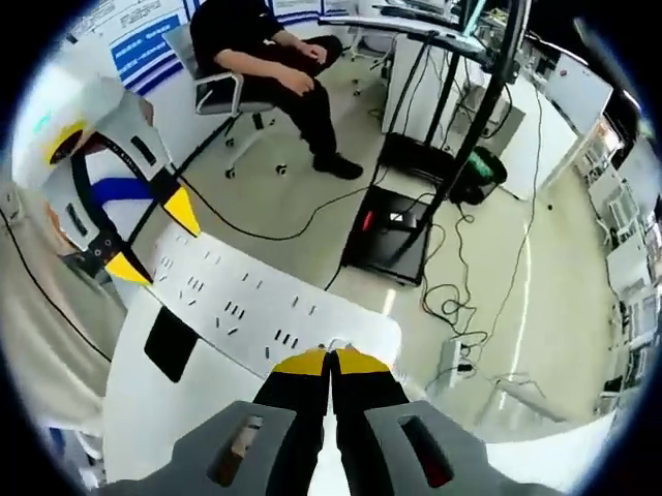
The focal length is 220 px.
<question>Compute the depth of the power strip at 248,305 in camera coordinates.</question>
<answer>It's about 0.142 m away.</answer>
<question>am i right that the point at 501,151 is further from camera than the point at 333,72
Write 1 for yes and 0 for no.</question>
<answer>0</answer>
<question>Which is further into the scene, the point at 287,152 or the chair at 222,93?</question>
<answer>I think the point at 287,152.</answer>
